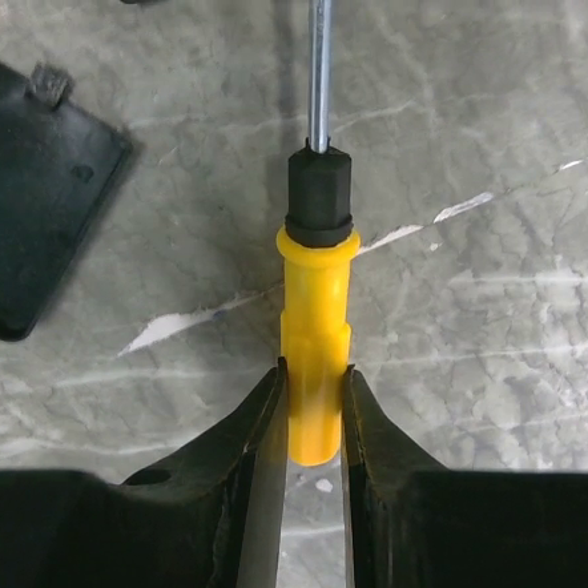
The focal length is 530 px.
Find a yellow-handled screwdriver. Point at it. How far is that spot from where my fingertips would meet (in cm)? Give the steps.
Where the fingertips would meet: at (314, 381), depth: about 14.9 cm
Yellow-handled screwdriver: at (318, 242), depth: about 11.4 cm
Ahead = object depth - fingertip depth = 11.4 - 14.9 = -3.5 cm
Right of the fingertips: about 0.2 cm
Down from the fingertips: about -3.4 cm
Straight-line distance = sqrt(ahead^2 + right^2 + down^2) = sqrt((-3.5)^2 + 0.2^2 + (-3.4)^2) = 4.9 cm
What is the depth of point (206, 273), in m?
0.14
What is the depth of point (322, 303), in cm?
12.5
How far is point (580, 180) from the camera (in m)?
0.15
